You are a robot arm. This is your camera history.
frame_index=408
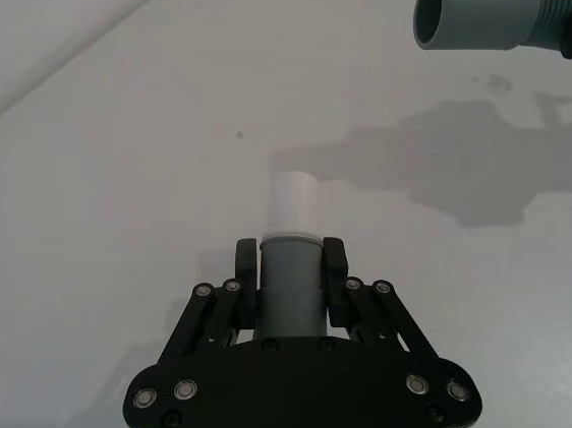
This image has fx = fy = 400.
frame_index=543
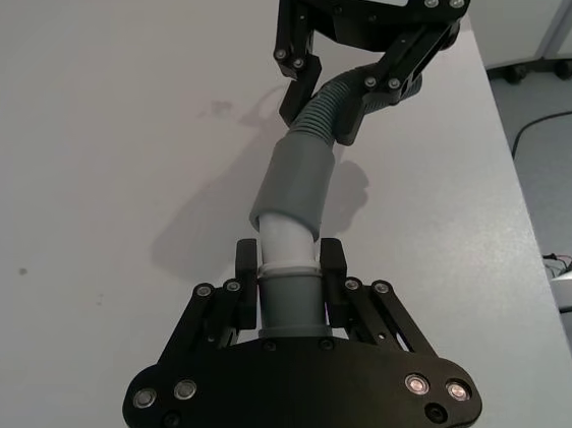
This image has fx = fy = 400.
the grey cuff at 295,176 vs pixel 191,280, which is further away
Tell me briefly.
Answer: Pixel 191,280, I'd say.
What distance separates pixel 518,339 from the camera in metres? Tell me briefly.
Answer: 0.236 meters from the camera.
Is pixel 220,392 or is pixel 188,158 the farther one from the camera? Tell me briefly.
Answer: Farther: pixel 188,158
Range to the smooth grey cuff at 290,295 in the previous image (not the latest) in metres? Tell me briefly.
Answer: 0.148 meters, roughly.
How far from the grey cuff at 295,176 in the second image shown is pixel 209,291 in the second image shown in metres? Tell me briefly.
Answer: Just about 0.058 meters.
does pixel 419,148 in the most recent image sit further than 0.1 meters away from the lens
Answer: Yep.
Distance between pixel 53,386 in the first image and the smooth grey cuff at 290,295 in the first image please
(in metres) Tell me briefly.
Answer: Straight line: 0.122 meters.
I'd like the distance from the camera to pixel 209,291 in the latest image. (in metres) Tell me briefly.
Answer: About 0.151 meters from the camera.
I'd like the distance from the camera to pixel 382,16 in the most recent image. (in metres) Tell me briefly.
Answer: Approximately 0.170 meters.
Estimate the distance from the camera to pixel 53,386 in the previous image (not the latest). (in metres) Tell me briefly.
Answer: Around 0.179 meters.
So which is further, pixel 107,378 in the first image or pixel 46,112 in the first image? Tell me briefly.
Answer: pixel 46,112 in the first image
